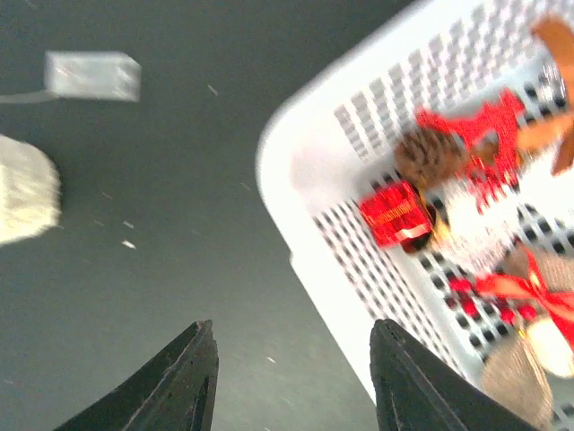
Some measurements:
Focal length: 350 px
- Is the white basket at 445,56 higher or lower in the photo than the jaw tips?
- higher
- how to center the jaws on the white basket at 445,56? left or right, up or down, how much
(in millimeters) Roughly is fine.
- right by 73 millimeters, then up by 68 millimeters
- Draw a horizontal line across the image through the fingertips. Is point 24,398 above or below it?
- below
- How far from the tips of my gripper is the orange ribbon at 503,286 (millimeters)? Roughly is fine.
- 178 millimeters
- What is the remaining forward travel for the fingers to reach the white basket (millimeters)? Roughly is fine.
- 115 millimeters
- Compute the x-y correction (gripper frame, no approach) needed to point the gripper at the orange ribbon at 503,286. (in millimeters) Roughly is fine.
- right by 131 millimeters, then down by 60 millimeters
